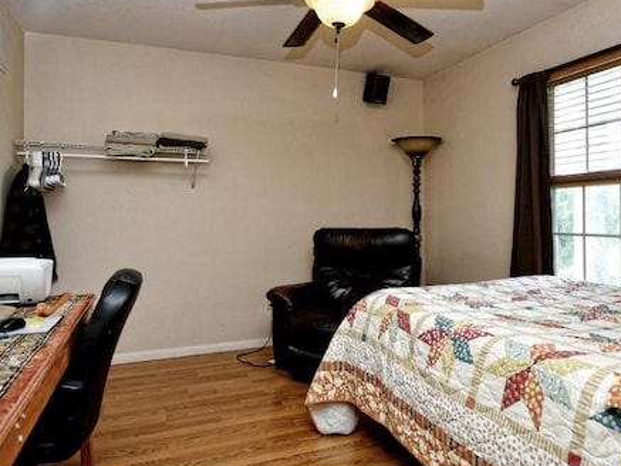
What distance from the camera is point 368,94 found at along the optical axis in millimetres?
4127

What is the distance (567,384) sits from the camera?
1.16 meters

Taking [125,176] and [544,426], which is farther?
[125,176]

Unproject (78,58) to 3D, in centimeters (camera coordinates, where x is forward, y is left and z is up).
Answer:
(349, 176, 134)

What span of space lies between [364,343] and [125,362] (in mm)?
2287

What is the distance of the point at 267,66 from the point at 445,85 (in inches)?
65.2

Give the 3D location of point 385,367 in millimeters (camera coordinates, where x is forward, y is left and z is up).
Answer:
(1981, -337, -586)

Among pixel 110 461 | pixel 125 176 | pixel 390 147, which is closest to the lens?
pixel 110 461

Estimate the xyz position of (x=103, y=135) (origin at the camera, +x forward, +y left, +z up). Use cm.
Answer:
(357, 160, 77)

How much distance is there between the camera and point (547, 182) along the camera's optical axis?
2992 millimetres

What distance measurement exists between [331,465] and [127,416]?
4.19 ft

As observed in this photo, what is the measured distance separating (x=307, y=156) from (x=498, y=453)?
3.11 meters

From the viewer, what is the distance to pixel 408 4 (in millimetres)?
2741

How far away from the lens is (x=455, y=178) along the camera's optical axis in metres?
3.98

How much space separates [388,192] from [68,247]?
2.77 m

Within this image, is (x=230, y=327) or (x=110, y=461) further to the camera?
(x=230, y=327)

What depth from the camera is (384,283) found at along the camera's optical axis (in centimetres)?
362

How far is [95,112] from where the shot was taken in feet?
11.7

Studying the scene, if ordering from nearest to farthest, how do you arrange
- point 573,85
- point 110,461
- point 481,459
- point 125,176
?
point 481,459 → point 110,461 → point 573,85 → point 125,176

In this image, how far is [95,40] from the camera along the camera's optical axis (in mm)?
3513

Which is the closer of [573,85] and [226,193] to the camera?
[573,85]

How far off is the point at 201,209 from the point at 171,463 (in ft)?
6.86

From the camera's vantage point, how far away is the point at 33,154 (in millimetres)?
3059
